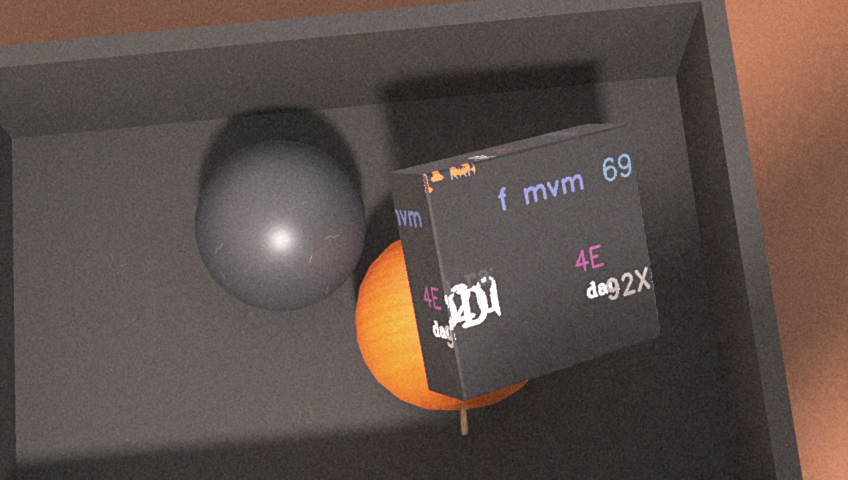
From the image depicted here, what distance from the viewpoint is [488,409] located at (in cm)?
60.5

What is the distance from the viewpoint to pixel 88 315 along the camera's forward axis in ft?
2.034

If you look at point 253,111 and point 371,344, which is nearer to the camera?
point 371,344

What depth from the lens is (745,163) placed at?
556mm

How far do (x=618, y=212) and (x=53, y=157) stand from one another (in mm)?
250

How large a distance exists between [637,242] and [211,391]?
186mm

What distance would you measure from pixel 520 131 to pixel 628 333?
0.132 metres

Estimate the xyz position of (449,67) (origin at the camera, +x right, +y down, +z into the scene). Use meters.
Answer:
(0.010, -0.070, 0.613)

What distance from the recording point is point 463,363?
0.506 metres

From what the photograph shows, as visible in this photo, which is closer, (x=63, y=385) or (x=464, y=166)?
(x=464, y=166)

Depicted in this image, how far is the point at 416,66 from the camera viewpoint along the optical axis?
1.999 feet

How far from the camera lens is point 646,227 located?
62.5 centimetres

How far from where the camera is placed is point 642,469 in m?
0.596

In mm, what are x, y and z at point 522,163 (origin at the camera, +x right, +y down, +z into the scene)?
(33, -26, 512)

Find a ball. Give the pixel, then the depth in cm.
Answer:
[280,225], 56.1 cm

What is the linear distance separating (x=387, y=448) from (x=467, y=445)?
32 millimetres

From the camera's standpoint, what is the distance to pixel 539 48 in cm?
60.3

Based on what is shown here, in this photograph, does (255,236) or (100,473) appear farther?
(100,473)
